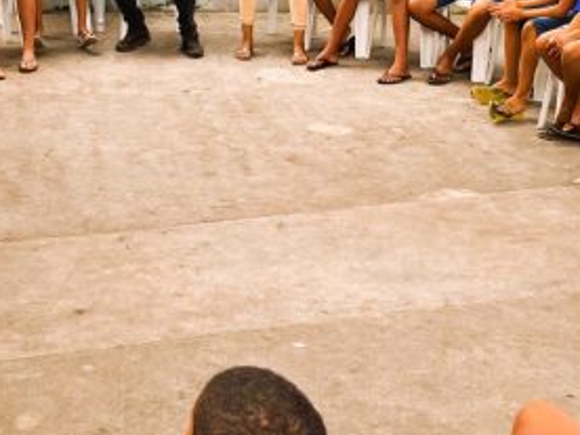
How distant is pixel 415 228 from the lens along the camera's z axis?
408 centimetres

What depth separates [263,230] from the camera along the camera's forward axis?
13.2 feet

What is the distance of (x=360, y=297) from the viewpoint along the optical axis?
3.48 meters

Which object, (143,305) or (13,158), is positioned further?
(13,158)

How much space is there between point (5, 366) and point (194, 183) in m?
1.66

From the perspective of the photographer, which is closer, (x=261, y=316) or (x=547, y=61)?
(x=261, y=316)

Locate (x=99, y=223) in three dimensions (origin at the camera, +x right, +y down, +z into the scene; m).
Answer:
(-0.68, 0.02, 4.04)

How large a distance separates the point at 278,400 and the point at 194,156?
11.6 feet

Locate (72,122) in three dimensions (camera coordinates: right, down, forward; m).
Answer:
(-1.03, -0.45, 5.34)

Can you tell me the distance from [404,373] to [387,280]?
2.07ft

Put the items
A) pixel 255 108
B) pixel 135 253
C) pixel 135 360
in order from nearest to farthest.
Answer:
pixel 135 360
pixel 135 253
pixel 255 108

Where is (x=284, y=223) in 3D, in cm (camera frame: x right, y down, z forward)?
(-2, 2, 408)

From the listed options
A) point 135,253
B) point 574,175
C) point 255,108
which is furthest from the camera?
point 255,108

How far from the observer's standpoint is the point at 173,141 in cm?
506

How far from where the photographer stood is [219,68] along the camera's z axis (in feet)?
21.4

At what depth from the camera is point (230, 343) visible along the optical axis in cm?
316

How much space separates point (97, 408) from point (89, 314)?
574 mm

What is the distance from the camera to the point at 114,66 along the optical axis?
6533 mm

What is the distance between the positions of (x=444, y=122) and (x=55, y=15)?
11.8ft

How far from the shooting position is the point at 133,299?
342cm

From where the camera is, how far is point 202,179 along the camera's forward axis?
4.55 metres

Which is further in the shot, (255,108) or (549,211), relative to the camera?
(255,108)

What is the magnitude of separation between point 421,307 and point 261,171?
4.65 feet
